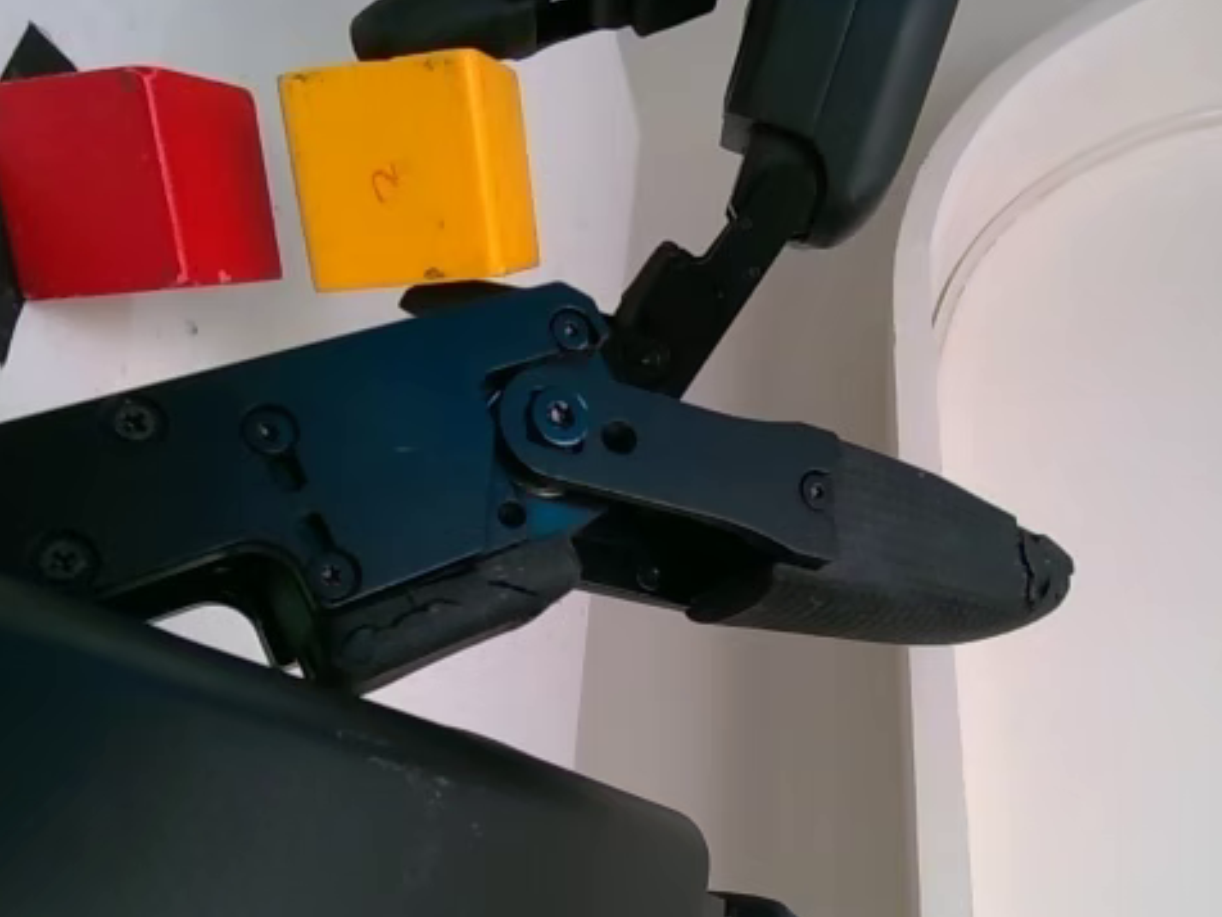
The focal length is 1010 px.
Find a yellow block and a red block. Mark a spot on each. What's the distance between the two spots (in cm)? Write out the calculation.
Yellow block: pixel (406, 147), depth ≈ 23.2 cm
Red block: pixel (127, 168), depth ≈ 23.5 cm
Difference in the image plane ≈ 6.7 cm
Depth difference = 23.5 - 23.2 = 0.3 cm
Distance = √(difference in the image plane² + depth difference²) = √(6.7² + 0.3²) = 6.7 cm
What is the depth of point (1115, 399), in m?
0.680
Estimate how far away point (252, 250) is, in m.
0.269
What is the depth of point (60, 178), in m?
0.239
